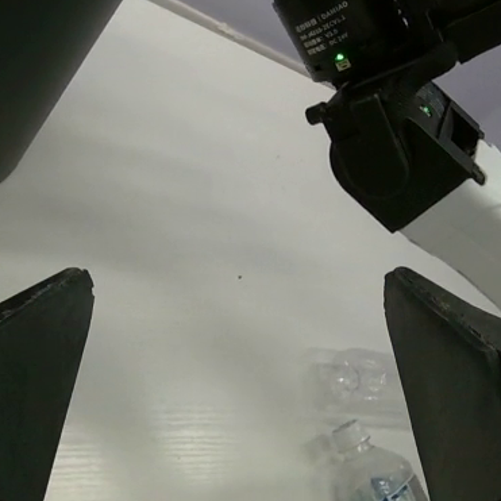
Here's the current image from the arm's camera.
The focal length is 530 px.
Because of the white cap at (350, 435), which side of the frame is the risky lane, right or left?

right

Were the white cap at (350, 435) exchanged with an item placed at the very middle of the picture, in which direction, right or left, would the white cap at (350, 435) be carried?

left

